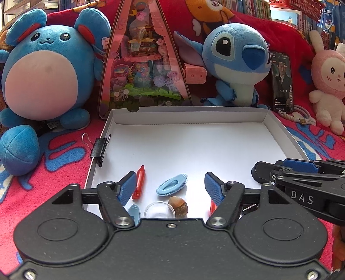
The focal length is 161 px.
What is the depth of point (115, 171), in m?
0.195
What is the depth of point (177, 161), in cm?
21.7
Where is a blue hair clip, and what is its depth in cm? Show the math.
Position in the image: (172, 187)
Endpoints: (157, 194), (187, 177)
Apparent span = √((187 − 157)² + (194 − 177)²) = 34 px
Actual span ≈ 3.8 cm
Distance = focal length × actual span / apparent span = 161 × 3.8 / 34 = 18.0 cm
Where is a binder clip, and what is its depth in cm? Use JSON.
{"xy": [99, 148], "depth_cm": 18.3}
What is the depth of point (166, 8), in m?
0.261
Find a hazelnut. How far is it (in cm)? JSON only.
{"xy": [178, 205], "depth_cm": 15.3}
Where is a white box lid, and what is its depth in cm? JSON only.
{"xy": [280, 138], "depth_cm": 24.6}
